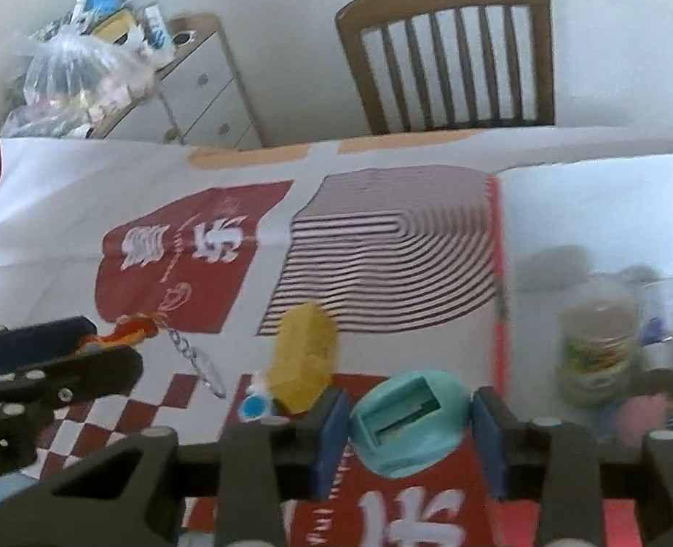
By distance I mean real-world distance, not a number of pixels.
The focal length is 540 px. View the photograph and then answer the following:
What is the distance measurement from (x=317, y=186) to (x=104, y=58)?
0.613 m

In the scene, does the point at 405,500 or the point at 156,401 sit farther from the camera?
the point at 156,401

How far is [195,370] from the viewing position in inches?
17.14

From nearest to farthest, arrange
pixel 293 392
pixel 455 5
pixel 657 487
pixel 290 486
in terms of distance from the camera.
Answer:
pixel 657 487 → pixel 290 486 → pixel 293 392 → pixel 455 5

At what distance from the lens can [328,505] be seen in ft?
1.025

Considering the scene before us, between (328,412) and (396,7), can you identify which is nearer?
(328,412)

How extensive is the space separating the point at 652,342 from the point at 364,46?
3.269ft

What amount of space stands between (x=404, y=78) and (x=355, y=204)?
77.2cm

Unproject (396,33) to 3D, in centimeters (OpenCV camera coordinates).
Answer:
(12.0, -52.9, 111.0)

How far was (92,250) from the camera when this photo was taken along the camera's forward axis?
2.037 feet

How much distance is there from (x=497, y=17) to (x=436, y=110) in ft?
0.876

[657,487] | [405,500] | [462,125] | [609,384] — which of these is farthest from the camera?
[462,125]

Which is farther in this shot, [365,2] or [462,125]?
[462,125]

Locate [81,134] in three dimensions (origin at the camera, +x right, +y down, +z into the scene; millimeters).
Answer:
(-456, -240, 864)

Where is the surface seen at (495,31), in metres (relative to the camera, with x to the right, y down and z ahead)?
(0.334, -0.531, 1.065)

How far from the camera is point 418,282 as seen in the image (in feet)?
1.398

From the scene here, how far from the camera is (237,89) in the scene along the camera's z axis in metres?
1.306

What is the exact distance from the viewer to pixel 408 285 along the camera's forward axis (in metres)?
0.427

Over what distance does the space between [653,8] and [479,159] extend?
798mm

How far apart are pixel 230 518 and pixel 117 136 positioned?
974mm

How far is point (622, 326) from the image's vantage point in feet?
0.827

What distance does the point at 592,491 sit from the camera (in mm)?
67

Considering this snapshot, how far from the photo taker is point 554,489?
69 mm
